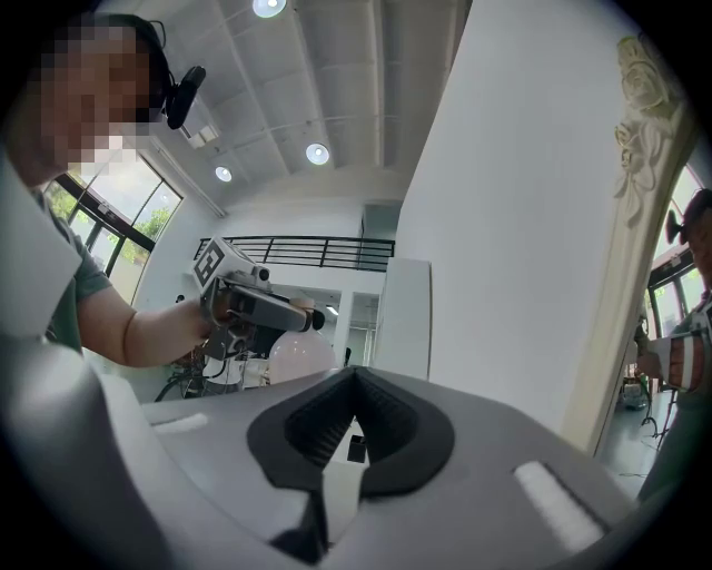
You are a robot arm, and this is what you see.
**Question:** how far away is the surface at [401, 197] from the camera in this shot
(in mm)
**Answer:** ~4200 mm

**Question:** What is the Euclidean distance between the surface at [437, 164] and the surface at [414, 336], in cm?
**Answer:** ~99.7 cm

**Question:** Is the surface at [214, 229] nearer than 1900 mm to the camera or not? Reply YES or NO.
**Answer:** NO

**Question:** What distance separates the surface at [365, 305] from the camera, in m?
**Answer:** ~3.953 m

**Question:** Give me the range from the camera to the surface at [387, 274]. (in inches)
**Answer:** ~37.0 in

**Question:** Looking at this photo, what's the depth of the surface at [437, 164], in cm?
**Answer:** ~81.4 cm

